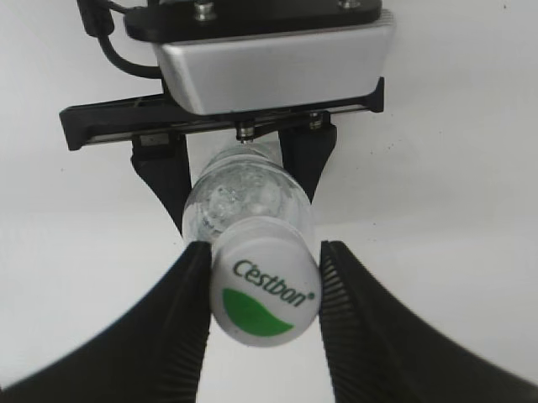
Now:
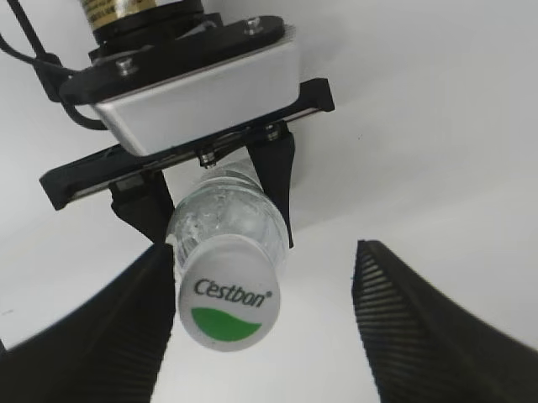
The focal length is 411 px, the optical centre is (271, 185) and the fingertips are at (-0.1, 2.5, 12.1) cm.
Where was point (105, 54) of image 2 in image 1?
out of view
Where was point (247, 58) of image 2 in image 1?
[338, 33]
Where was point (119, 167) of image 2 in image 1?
[149, 120]
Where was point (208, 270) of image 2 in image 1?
[252, 253]
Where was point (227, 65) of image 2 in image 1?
[315, 35]
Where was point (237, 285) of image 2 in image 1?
[280, 277]
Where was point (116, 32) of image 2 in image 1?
out of view
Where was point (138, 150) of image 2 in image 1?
[194, 106]
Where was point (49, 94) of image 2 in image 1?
[87, 26]
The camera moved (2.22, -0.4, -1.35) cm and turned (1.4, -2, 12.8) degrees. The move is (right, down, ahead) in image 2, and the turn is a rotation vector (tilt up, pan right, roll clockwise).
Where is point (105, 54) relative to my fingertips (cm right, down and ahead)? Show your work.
Match in image 1: out of view, so can't triangulate
Estimated depth ≈ 17.6 cm
Right of the camera ≈ -7.0 cm
Down from the camera ≈ -5.5 cm
From the fingertips = (right, down, depth) - fingertips = (-7.0, -5.5, 17.6) - (-0.1, 2.5, 12.1) = (-6.9, -8.0, 5.5) cm
If I closed now, would that point be between the fingertips? no
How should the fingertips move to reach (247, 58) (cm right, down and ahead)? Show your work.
Match in image 1: (338, 33)
Lens distortion: small
Corrected for the turn = (338, 33) rotated by (-1.4, 2, -12.8) degrees = (318, 31)
Parallax in x = 318 - 247 = 71 px
Pixels from centre = 318 - 271 = 47 px
Depth = (focal length × move right - pixels from centre × move ahead) / parallax = (411 × 2.22 - 47 × (-1.35)) / 71 = (912.42 - (-63.45)) / 71 = 975.87 / 71 = 13.7 cm
Right of the camera = (x - centre x) × depth / focal length = (247 - 271) × 13.7 / 411 = -0.8 cm
Down from the camera = (y - centre y) × depth / focal length = (58 - 185) × 13.7 / 411 = -4.2 cm
From the fingertips = (right, down, depth) - fingertips = (-0.8, -4.2, 13.7) - (-0.1, 2.5, 12.1) = (-0.7, -6.7, 1.6) cm
If I closed now, would that point be between the fingertips? no
